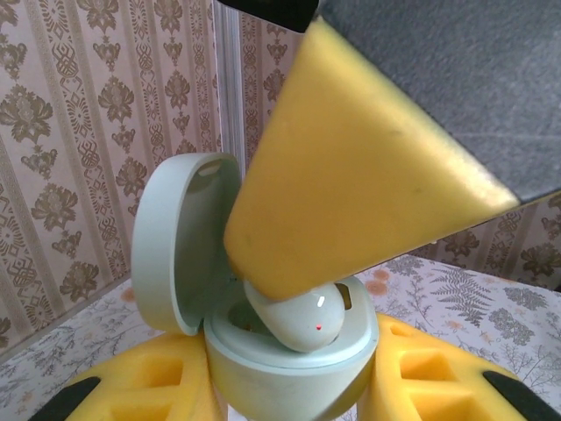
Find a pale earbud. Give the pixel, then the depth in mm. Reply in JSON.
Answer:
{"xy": [302, 321], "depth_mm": 60}

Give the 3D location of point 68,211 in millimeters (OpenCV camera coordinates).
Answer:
(-333, 1, 526)

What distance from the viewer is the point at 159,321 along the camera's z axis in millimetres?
65

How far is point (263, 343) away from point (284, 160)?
1.48 inches

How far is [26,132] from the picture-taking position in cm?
45.2

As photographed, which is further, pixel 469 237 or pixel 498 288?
pixel 469 237

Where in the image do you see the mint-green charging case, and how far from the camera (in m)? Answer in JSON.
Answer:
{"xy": [289, 360], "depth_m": 0.061}

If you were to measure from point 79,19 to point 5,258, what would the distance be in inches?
13.69

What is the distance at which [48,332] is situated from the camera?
0.50 meters

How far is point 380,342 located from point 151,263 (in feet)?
0.16

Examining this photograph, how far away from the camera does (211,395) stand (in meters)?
0.07

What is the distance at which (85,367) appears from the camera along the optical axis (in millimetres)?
440

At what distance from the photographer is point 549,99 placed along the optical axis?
39 millimetres

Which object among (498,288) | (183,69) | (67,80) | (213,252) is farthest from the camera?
(183,69)

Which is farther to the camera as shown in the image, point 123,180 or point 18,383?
point 123,180

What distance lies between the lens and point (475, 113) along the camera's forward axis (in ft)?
0.13

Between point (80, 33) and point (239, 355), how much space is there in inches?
22.80

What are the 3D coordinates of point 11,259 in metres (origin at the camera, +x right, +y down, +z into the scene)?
(-0.376, 0.067, 0.467)

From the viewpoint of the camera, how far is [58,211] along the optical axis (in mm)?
510
